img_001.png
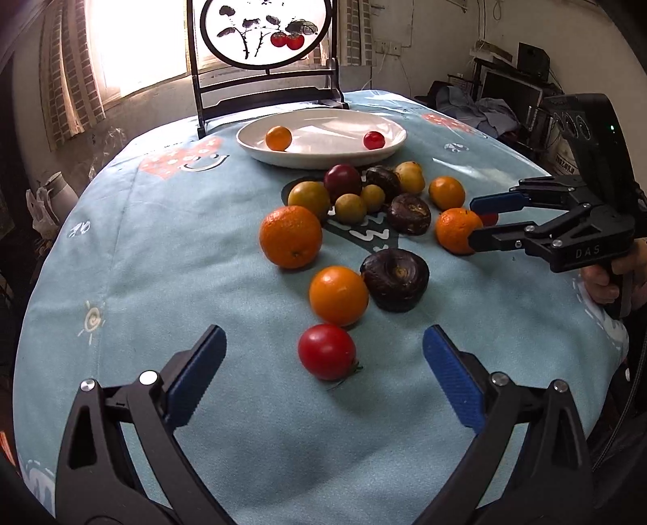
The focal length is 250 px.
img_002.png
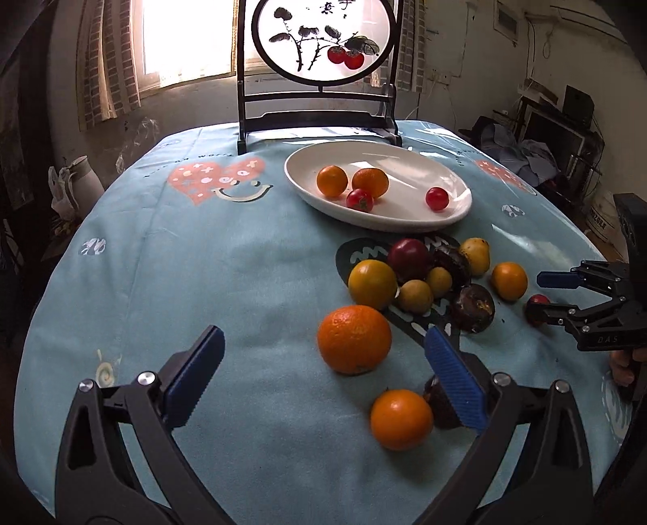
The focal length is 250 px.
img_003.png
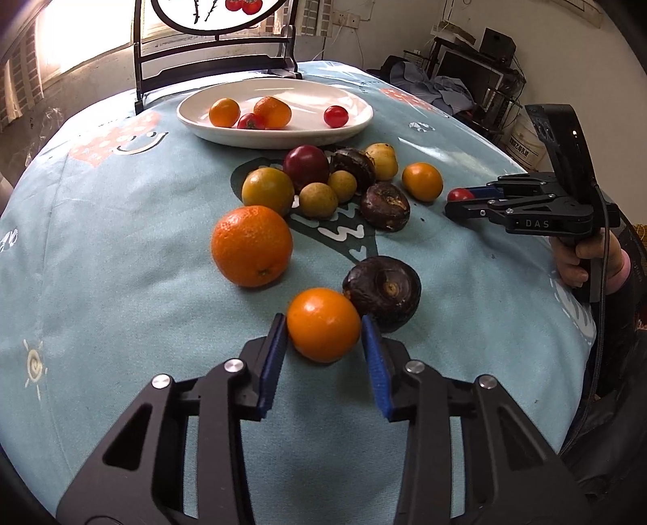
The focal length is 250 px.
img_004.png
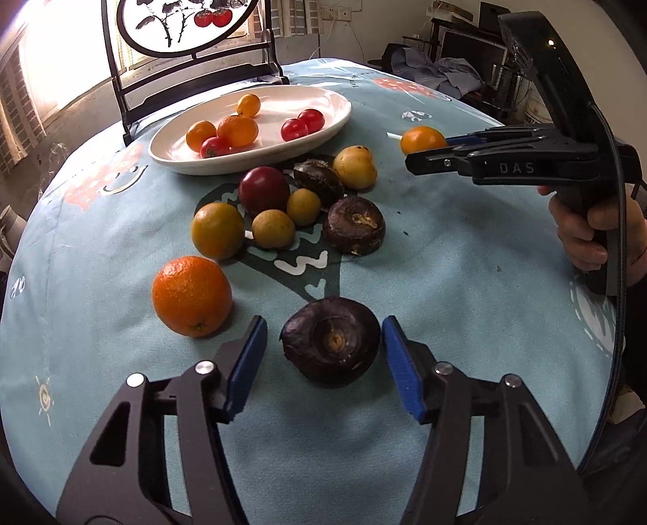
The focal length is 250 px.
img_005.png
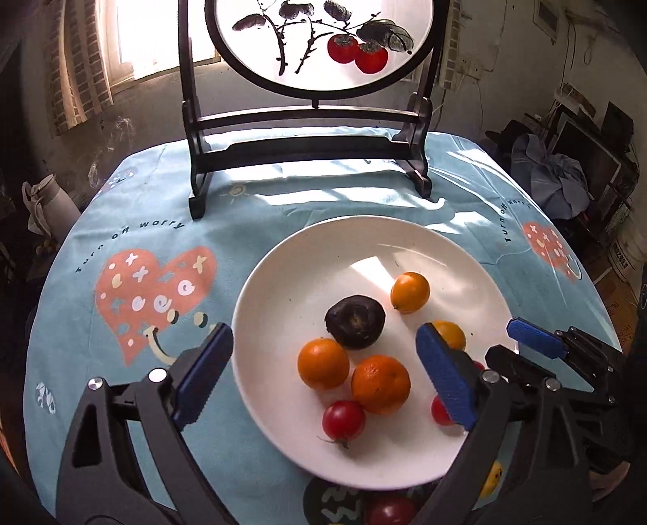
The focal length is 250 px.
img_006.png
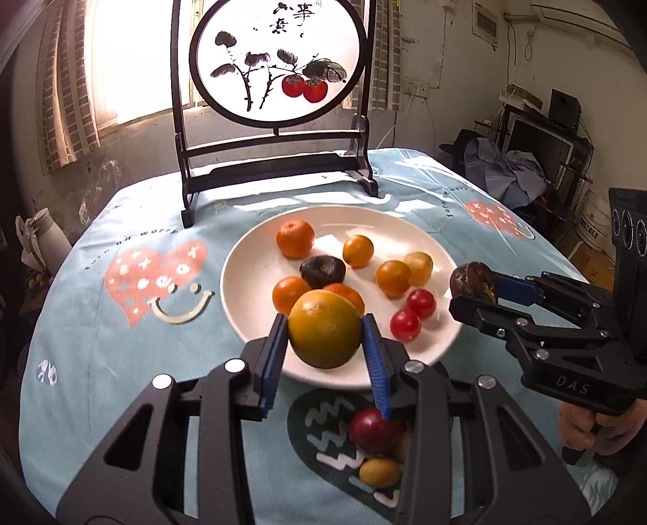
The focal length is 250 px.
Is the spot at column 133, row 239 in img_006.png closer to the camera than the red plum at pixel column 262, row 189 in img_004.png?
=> No.
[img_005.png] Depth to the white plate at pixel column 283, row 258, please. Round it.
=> Around 23 centimeters.
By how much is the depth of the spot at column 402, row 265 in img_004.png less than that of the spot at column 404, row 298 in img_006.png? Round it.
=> 10 centimeters.
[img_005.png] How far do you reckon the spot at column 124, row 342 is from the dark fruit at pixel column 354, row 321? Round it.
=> Around 22 centimeters.
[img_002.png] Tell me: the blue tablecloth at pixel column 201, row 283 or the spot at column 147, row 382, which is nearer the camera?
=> The spot at column 147, row 382.
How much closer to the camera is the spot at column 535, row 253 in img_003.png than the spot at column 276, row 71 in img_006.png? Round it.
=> 11 centimeters.
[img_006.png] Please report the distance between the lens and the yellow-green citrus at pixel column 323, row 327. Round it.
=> Around 11 centimeters.
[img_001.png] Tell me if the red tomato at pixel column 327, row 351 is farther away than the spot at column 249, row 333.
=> No.
